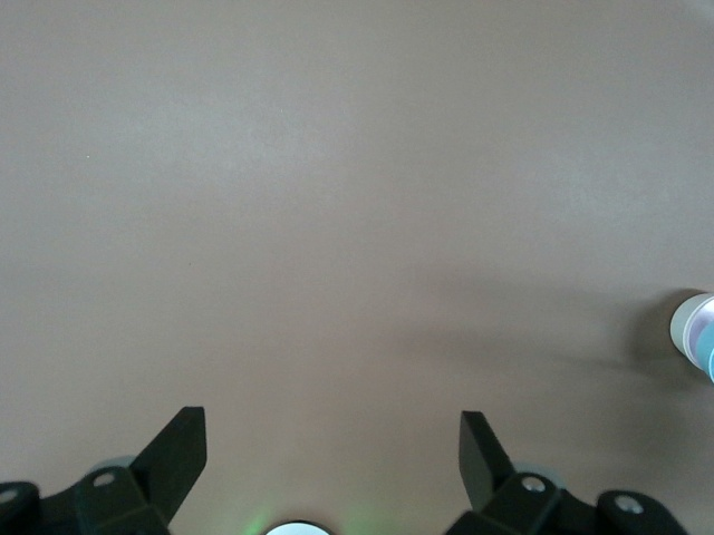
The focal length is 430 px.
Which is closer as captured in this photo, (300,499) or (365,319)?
(365,319)

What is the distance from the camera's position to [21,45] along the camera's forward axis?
59.6cm

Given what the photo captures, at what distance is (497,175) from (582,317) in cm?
24.8

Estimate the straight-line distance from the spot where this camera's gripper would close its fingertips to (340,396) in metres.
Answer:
0.516

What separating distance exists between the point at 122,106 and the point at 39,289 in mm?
302

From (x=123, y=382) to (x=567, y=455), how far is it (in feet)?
2.302

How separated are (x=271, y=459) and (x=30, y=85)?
652 millimetres

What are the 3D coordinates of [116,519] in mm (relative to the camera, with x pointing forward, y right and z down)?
(92, -53, 54)

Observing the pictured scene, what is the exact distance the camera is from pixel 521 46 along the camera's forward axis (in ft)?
1.932

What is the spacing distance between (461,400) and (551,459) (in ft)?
0.575

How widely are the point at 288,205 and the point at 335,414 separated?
12.81 inches

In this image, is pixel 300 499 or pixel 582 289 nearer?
pixel 582 289

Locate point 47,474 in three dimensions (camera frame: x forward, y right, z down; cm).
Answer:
(68.8, -50.2, 32.4)

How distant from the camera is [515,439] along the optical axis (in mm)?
670

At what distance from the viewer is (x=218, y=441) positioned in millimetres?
678

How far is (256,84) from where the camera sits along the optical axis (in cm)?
60.0

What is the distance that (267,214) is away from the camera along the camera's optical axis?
2.054ft

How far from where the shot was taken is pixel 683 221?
62.0cm

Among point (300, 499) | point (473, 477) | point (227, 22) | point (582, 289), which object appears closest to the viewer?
point (473, 477)

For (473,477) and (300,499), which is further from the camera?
(300,499)

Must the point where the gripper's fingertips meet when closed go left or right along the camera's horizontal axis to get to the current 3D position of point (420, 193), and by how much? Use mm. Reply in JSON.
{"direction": "right", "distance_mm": 95}

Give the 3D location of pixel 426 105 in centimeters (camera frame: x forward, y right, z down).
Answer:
(60.2, 9.2, -23.3)

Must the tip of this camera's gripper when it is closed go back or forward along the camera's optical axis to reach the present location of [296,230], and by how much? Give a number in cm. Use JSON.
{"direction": "forward", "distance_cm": 46.4}

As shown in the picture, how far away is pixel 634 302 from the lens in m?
0.638

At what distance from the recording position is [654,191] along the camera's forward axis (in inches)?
24.18

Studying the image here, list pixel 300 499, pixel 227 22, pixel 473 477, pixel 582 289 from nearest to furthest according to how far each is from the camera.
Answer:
pixel 473 477, pixel 227 22, pixel 582 289, pixel 300 499

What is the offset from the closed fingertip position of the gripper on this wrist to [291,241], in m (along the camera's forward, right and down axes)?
(0.467, -0.090, -0.107)
